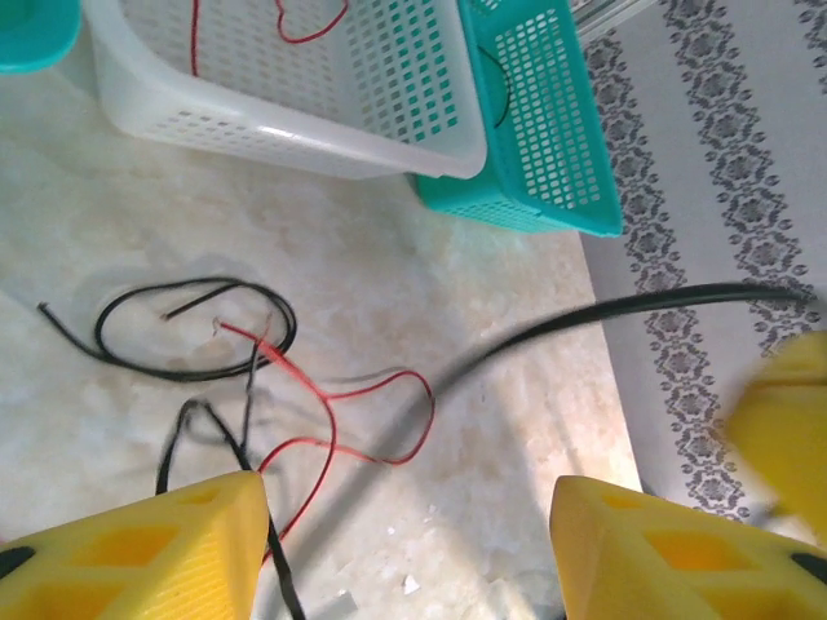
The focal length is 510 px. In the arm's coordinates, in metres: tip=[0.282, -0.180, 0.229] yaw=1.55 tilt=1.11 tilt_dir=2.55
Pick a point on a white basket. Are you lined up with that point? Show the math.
White basket: at (371, 100)
Where the gripper would land if lowered vertically: (63, 511)
Gap right in the picture: about 0.135 m
Gap up in the picture: about 0.317 m
Picture right, in the arm's axes = (cos(yaw), sin(yaw)) = (cos(1.55), sin(1.55)) = (0.021, 1.000)
Picture up, in the arm's axes = (-sin(yaw), cos(yaw)) = (-1.000, 0.021)
Move = gap right * picture right + gap up * picture up = 0.135 * (0.021, 1.000) + 0.317 * (-1.000, 0.021) = (-0.314, 0.142) m
New position = tip + move = (0.282, -0.180) + (-0.314, 0.142) = (-0.032, -0.038) m
Distance to move = sqrt((-0.314)^2 + 0.142^2) = 0.345 m
Lined up (within 0.02 m)? 0.345 >= 0.02, so no
